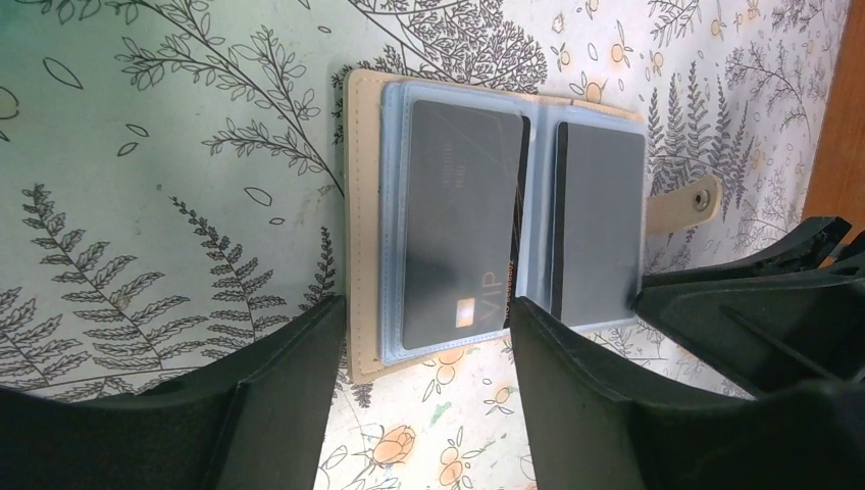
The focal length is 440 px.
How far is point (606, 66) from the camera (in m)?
0.200
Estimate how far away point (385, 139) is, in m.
0.138
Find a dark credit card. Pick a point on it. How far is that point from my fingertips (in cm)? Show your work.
Where the fingertips would meet: at (428, 305), depth ≈ 14.9 cm
Dark credit card: at (469, 142), depth ≈ 15.2 cm
Forward = object depth − fingertip depth = 15.2 − 14.9 = 0.3 cm
Right of the fingertips ≈ 1.4 cm
Down from the fingertips ≈ -5.6 cm
Distance = √(forward² + right² + down²) = √(0.3² + 1.4² + (-5.6)²) = 5.8 cm
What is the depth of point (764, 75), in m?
0.283
